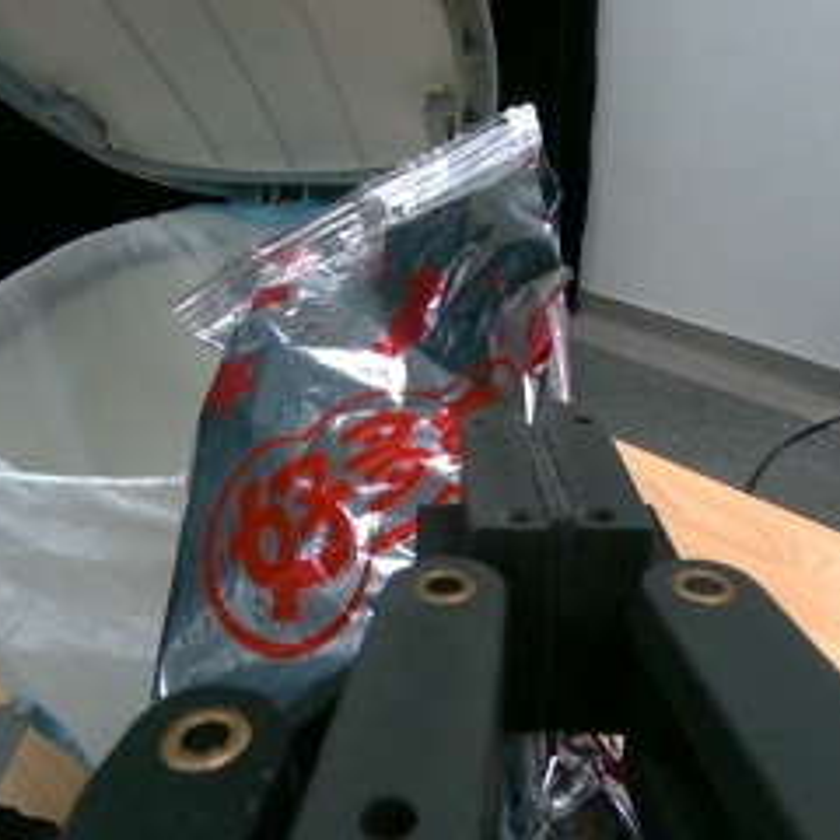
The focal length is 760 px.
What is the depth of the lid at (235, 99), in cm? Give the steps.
Real size ≈ 18.7 cm
Opposite edges: (5, 99), (495, 99)
Apparent size = 495 − 5 = 490 px
Depth = focal length × real size / apparent size = 760 × 18.7 / 490 = 29.0 cm
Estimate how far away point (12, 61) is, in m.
0.277
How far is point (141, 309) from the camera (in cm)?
35.0
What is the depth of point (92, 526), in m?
0.191
